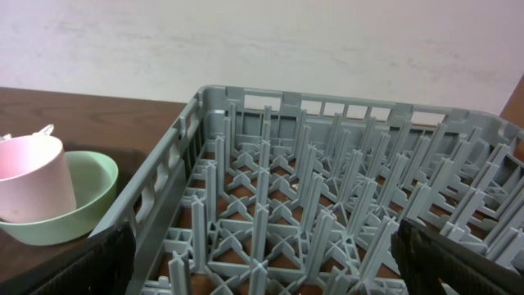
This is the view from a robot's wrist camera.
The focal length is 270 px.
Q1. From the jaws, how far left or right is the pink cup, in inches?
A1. left: 8.0

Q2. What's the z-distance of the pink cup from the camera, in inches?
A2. 9.4

